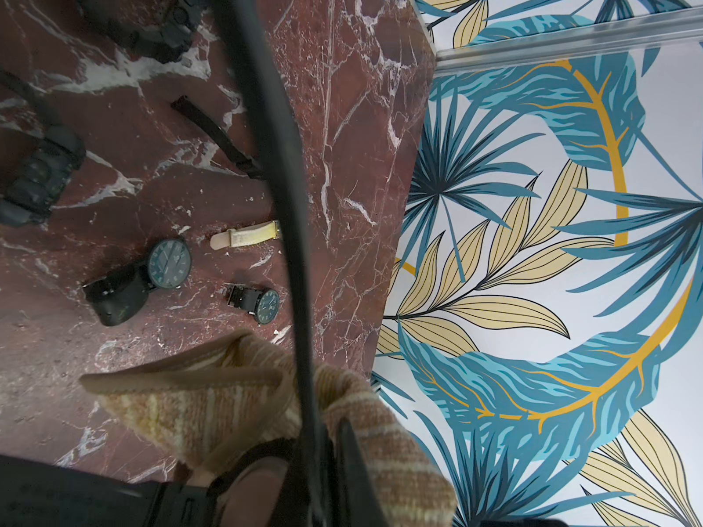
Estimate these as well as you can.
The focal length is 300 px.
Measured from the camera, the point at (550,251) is 60.1 cm away.
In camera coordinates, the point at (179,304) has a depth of 25.7 cm.
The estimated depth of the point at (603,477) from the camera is 55.5 cm.
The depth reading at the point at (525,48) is 61.5 cm.
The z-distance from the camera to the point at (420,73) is 59.3 cm.
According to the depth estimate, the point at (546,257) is 60.4 cm from the camera.
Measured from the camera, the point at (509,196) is 63.8 cm away.
